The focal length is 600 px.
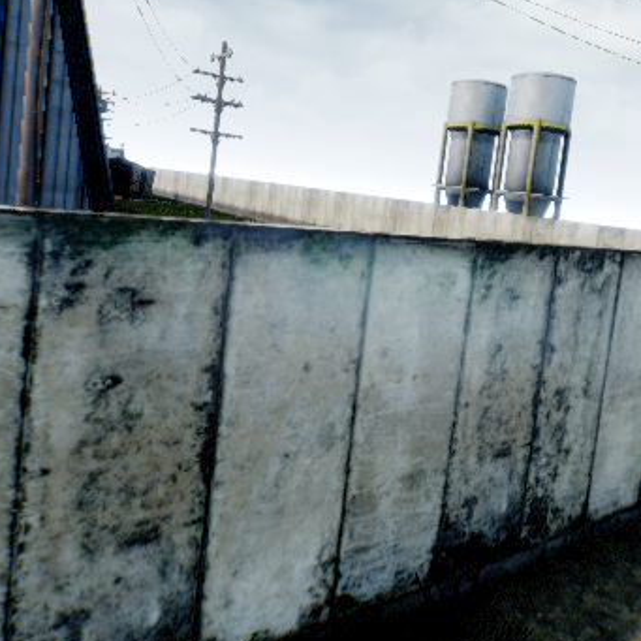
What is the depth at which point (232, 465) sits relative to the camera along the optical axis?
4.73 m

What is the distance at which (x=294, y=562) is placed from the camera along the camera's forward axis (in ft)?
17.3

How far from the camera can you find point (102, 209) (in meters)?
20.6

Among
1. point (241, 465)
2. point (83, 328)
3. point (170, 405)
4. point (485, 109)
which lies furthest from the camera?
point (485, 109)

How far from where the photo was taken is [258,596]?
5166mm

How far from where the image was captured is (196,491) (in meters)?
4.63

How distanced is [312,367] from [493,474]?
2695mm

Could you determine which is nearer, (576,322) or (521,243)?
(521,243)

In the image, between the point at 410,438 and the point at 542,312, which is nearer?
the point at 410,438

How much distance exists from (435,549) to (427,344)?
2111 mm

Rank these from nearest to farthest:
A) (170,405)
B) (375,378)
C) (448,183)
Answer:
(170,405)
(375,378)
(448,183)

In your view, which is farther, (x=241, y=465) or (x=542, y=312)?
(x=542, y=312)

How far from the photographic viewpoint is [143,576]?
458cm

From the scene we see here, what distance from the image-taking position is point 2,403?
3.78 metres

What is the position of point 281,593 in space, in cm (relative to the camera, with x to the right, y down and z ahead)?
(-30, 215, 528)

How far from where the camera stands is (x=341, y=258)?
4.77m

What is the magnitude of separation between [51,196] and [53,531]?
1786cm

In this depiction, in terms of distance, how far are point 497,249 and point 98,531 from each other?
13.2 feet

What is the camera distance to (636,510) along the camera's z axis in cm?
825

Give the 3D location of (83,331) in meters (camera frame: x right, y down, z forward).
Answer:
(-1.47, 0.04, 3.90)

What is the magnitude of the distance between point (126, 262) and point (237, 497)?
6.60ft

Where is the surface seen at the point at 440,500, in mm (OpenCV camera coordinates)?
(1184, 1698, 6081)

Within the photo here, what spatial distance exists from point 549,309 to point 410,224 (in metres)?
31.7
